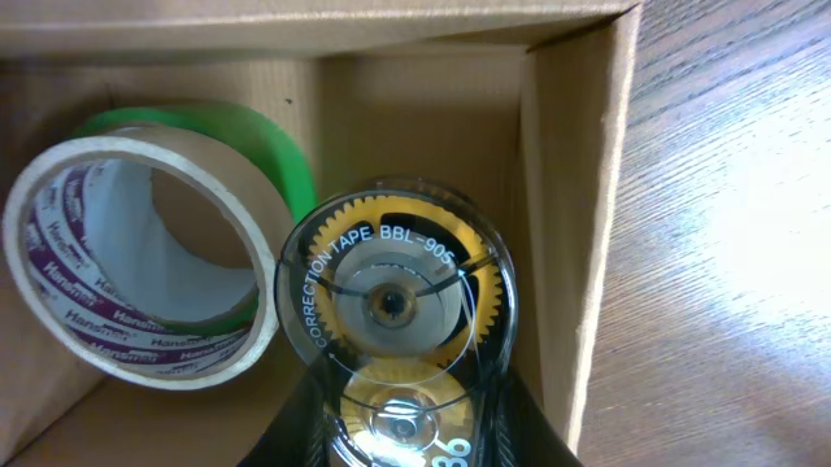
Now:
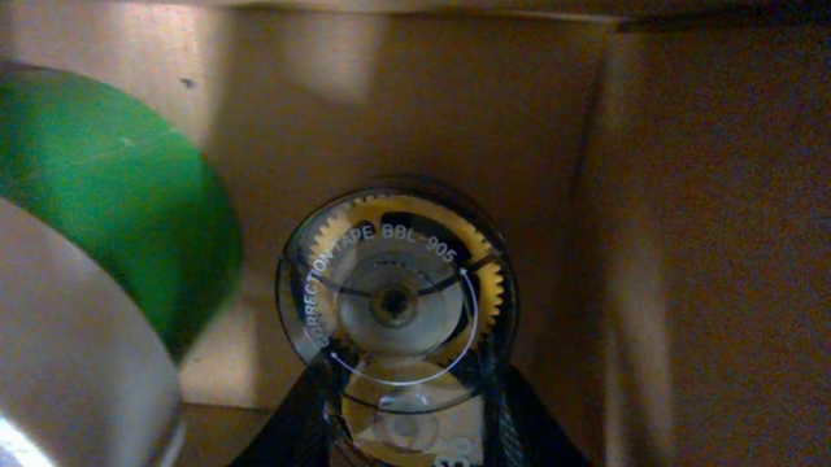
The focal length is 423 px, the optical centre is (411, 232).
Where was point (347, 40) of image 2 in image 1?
[385, 74]
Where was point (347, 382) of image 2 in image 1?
moved
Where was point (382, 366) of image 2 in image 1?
moved
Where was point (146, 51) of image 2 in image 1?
[266, 84]
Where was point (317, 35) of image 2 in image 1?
[367, 72]
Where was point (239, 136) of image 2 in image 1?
[318, 133]
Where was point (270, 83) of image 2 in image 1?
[339, 100]
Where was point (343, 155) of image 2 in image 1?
[382, 142]
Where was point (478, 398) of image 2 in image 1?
moved
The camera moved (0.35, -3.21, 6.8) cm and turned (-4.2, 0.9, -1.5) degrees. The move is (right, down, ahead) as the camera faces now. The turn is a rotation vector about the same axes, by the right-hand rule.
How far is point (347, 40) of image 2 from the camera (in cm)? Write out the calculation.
In image 1: (385, 74)
Lens distortion: small
With the camera's turn undone = (385, 74) rotated by (4.2, -0.9, 1.5) degrees = (382, 37)
Disparity in x = 382 − 347 = 35 px
Pixels from centre = 382 − 411 = -29 px
Depth = (focal length × move right − pixels from centre × move ahead) / disparity = (423 × 0.35 − (-29) × 6.8) / 35 = (148.05 − (-197.2)) / 35 = 345.25 / 35 = 9.9 cm
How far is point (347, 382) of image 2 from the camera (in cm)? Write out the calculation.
In image 1: it moved, so can't triangulate
Depth by eye ≈ 8.8 cm
